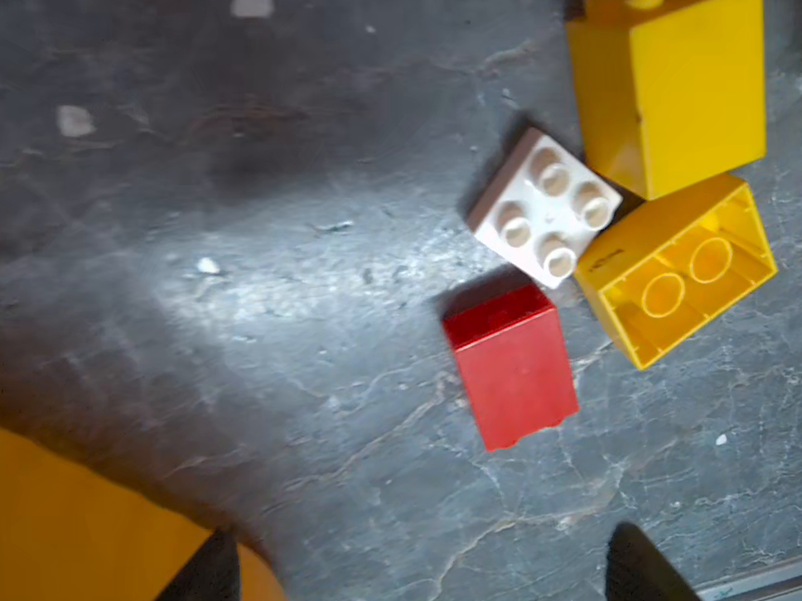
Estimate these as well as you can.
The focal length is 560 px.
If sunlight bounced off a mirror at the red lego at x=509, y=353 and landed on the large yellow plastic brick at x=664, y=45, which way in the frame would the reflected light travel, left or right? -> Right.
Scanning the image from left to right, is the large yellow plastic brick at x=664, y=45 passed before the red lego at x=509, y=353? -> No.
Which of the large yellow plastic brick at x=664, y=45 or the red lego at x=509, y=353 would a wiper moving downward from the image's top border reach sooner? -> The large yellow plastic brick.
